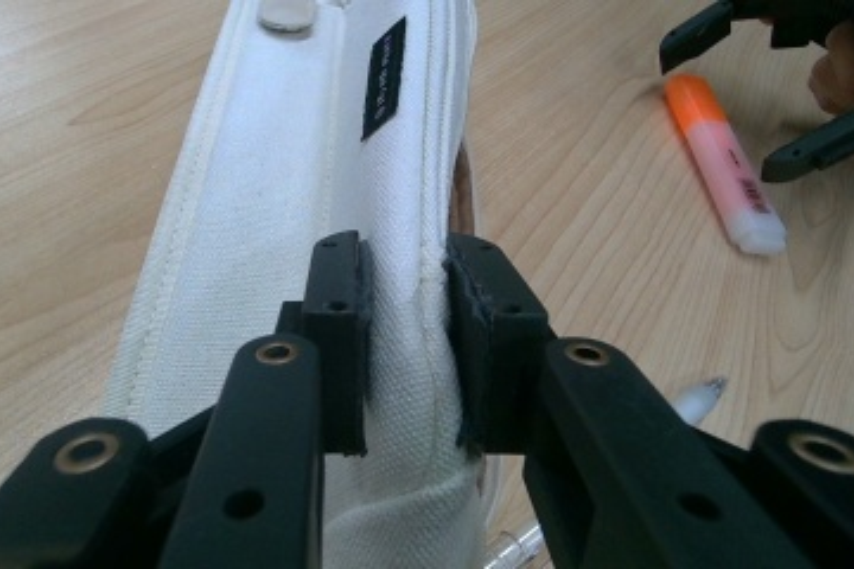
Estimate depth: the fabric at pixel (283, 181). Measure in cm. 19.9
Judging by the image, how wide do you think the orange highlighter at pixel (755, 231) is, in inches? 0.9
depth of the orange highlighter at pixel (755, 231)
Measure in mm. 250
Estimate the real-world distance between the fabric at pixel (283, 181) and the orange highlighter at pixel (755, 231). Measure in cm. 22.8
